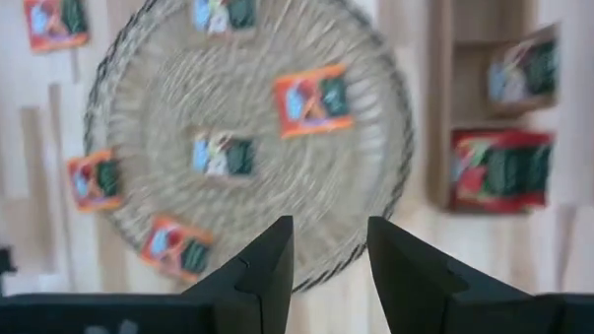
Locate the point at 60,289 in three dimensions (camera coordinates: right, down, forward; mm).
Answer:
(-295, 153, 398)

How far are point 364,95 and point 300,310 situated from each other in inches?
9.87

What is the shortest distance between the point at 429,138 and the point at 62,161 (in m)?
0.43

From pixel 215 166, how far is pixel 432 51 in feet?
0.84

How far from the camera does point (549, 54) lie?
253 millimetres

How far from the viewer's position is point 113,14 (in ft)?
1.22

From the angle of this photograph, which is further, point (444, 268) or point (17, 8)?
point (17, 8)

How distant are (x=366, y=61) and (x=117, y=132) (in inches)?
11.62

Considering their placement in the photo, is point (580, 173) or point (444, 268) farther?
point (580, 173)

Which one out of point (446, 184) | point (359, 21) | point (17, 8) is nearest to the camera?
point (446, 184)

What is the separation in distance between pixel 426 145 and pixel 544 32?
135 mm

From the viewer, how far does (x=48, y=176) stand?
0.39m

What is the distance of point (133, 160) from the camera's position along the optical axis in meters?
0.37

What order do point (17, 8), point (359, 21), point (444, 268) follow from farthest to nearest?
point (17, 8) → point (359, 21) → point (444, 268)

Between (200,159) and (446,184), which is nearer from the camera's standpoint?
(446,184)

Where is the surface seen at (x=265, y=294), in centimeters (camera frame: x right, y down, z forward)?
(-0.6, 2.5, 6.2)

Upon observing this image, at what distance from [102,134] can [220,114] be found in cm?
14.5

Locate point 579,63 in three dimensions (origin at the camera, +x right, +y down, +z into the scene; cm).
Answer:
(28.6, -10.5, 32.0)

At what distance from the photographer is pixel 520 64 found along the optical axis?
0.28m

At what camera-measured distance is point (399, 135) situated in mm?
341

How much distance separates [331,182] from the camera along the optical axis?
0.35m

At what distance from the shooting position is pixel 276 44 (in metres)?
0.35

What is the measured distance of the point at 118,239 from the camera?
0.39 m
